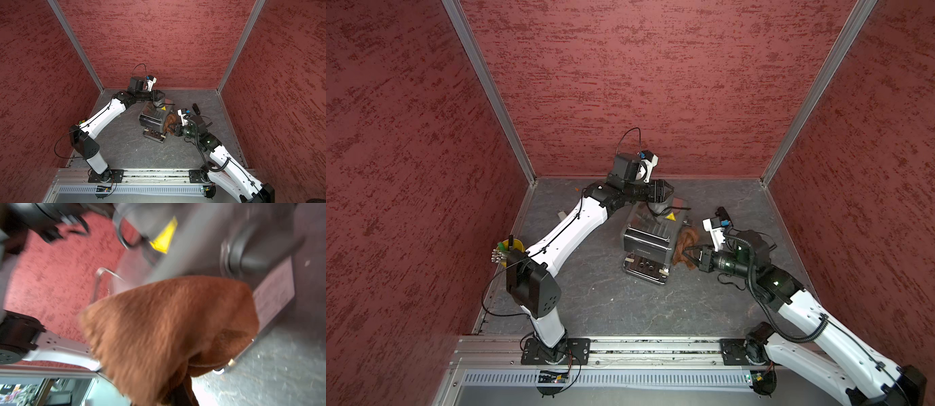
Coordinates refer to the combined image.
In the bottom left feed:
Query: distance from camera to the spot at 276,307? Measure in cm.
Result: 18.8
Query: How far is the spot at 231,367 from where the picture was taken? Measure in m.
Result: 0.256
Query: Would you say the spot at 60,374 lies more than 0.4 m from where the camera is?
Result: Yep
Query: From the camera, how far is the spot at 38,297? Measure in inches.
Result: 21.2
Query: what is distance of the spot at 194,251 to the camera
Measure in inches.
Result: 3.0
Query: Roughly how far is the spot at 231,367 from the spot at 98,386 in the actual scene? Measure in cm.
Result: 74.1
